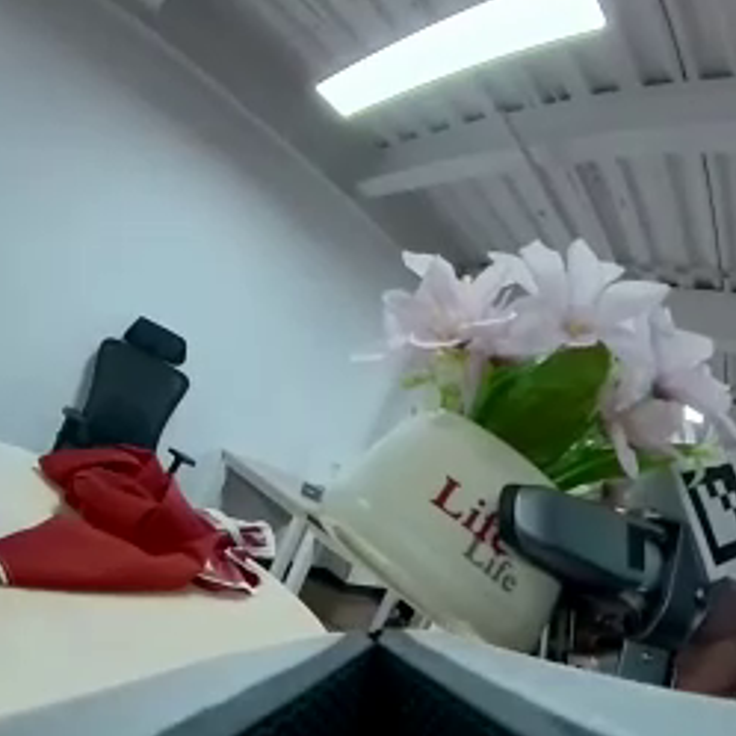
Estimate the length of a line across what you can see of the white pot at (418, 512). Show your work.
Real size ~ 10.8 cm
Edge pixels: (369, 450), (555, 601)
Size in the image = sqrt((555 - 369)**2 + (601 - 450)**2) = 240 px
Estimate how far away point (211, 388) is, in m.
2.590
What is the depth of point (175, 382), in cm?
234.4
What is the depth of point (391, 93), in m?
1.526
